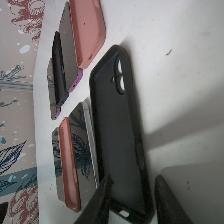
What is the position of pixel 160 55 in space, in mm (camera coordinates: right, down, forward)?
(37, -41, 91)

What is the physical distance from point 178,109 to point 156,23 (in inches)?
2.60

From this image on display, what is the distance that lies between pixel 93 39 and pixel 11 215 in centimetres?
83.1

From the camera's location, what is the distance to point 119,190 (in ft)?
0.42

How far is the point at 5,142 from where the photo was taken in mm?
755

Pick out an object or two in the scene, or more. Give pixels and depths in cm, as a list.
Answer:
- silver-edged phone [80, 145]: 20.0 cm
- pink phone case [68, 164]: 27.3 cm
- black phone case [119, 135]: 12.7 cm

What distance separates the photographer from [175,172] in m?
0.08

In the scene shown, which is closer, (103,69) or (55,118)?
(103,69)

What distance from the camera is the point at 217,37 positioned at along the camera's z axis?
0.195 ft

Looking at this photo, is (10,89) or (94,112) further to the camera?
(10,89)

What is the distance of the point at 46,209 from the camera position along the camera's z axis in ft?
1.60

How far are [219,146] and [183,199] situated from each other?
1.66 inches

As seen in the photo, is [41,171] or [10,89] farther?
[10,89]

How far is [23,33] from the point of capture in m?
0.60

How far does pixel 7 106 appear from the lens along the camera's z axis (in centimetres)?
81.5

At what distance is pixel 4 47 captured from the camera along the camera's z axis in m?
0.65

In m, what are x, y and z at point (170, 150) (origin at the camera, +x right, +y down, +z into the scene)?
(0.042, 0.026, 0.084)

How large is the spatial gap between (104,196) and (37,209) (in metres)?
0.82
